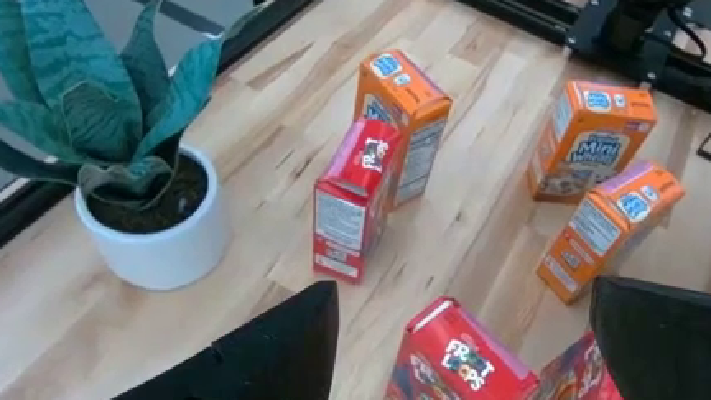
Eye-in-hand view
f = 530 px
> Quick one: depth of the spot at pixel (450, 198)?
about 20.5 inches
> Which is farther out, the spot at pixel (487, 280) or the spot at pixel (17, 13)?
the spot at pixel (487, 280)
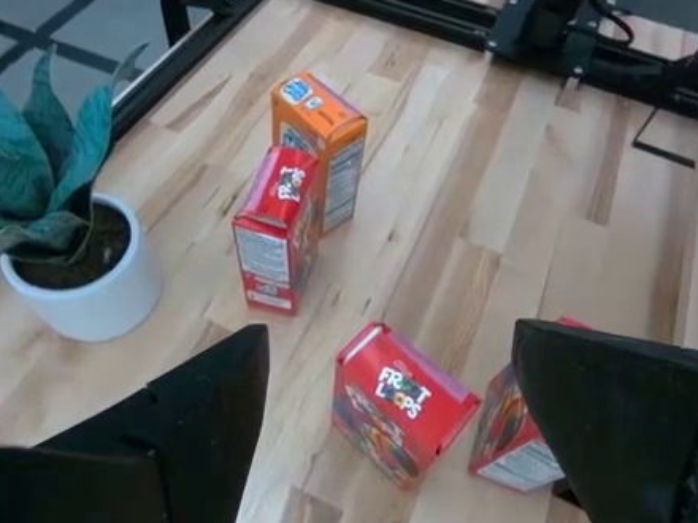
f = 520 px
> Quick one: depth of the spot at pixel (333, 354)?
about 16.6 inches
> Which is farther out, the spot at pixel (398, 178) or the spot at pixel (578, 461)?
the spot at pixel (398, 178)
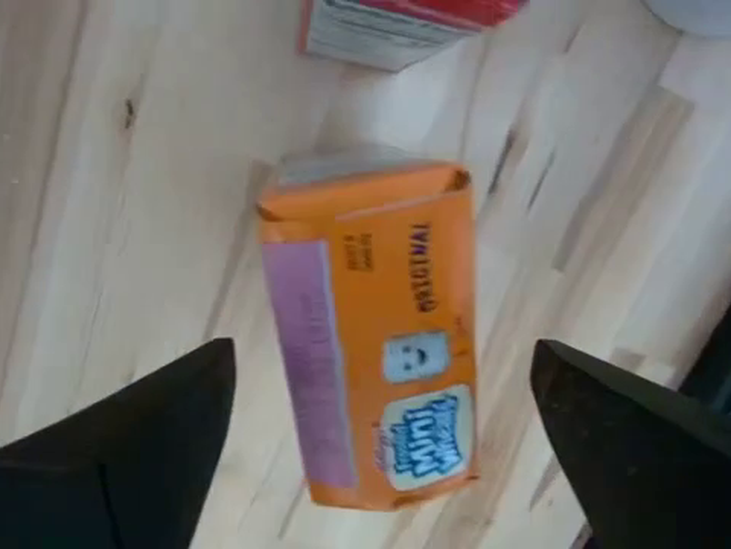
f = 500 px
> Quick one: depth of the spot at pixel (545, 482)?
about 10.3 inches
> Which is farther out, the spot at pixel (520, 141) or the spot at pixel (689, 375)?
the spot at pixel (689, 375)
